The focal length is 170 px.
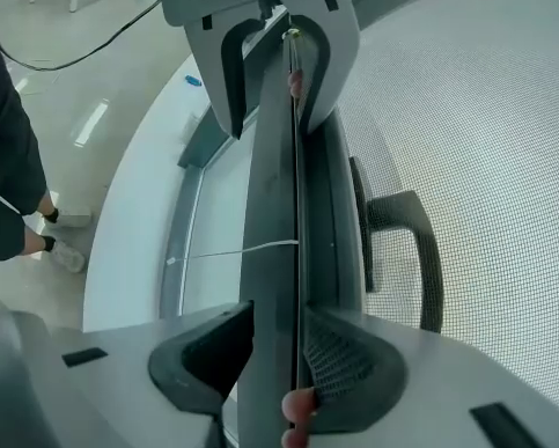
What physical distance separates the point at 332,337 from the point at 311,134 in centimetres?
14.9

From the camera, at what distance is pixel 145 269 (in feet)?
1.955

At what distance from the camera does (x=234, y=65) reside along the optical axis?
92mm

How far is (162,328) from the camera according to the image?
5.9 cm

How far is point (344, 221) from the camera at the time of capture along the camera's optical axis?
0.380ft

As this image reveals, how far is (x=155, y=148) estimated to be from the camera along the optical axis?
686 mm

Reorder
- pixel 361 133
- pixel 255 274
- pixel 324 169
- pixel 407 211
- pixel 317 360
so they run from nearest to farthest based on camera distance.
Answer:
1. pixel 317 360
2. pixel 407 211
3. pixel 324 169
4. pixel 255 274
5. pixel 361 133

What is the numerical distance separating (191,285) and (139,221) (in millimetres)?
355

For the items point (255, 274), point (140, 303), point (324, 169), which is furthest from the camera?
point (140, 303)

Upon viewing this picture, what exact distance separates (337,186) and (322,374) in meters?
0.120

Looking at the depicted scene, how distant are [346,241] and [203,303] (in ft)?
1.778

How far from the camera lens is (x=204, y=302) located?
1.637 feet

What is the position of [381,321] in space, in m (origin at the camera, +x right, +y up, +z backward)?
(0.047, -0.045, -0.068)

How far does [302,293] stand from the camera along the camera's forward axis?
0.115m

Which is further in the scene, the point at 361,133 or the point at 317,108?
the point at 361,133

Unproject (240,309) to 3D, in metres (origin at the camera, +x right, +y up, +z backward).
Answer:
(-0.023, -0.050, -0.096)

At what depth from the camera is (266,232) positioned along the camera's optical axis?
0.153m

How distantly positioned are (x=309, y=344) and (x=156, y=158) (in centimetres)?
91.9

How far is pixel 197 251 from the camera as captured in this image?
59.6cm

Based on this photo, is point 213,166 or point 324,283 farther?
point 213,166

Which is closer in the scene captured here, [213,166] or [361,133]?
[361,133]

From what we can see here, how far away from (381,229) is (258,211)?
113 mm

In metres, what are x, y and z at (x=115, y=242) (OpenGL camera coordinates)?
(-0.661, -0.080, -0.546)
